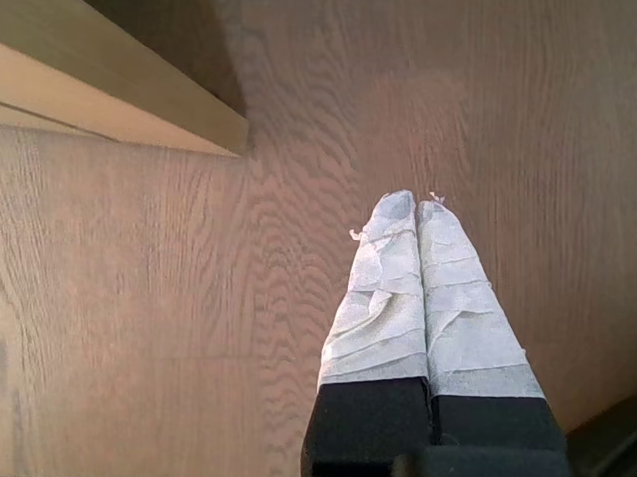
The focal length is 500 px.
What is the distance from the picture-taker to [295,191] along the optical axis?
0.597 m

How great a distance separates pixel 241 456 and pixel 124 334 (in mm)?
202

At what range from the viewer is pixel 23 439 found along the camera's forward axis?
65.2cm

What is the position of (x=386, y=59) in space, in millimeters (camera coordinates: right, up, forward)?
(79, 209, 582)

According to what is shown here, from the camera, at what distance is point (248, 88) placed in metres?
0.605

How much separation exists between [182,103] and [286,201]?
20.0cm

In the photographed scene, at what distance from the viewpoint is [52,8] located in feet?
0.915

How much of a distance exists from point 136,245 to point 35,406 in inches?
9.32

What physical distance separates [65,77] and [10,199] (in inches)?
16.31

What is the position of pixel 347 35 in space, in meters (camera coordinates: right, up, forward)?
(0.035, 0.239, 0.588)

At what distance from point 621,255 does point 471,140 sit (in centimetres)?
21.6

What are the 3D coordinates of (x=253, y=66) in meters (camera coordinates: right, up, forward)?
(-0.076, 0.204, 0.604)

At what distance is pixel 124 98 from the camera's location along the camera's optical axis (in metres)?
0.351

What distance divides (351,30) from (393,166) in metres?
0.168

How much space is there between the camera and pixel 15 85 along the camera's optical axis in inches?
13.78

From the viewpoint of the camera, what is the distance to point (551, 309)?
556 mm

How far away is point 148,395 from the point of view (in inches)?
24.66

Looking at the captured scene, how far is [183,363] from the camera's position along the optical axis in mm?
618
